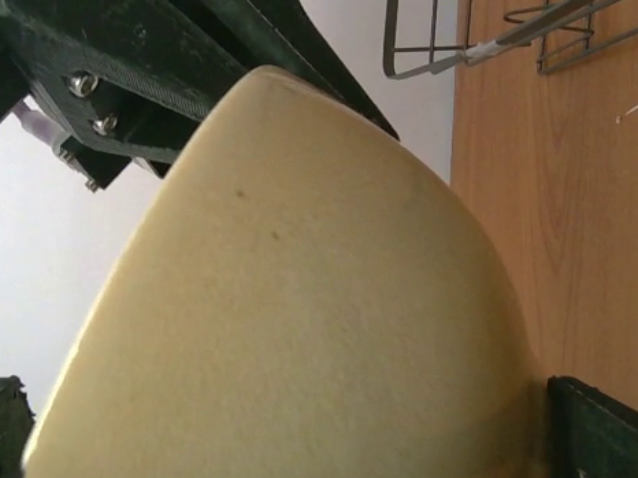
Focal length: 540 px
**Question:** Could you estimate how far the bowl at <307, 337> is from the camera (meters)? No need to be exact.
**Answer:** About 0.07 meters.

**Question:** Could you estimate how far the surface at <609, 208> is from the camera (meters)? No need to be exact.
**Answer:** About 0.36 meters.

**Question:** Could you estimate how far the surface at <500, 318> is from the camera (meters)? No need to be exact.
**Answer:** About 0.08 meters.

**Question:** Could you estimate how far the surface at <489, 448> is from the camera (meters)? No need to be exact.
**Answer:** About 0.08 meters.

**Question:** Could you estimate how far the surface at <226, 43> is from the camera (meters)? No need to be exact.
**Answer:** About 0.11 meters.

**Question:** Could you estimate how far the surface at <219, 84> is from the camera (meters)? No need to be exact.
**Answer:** About 0.10 meters.

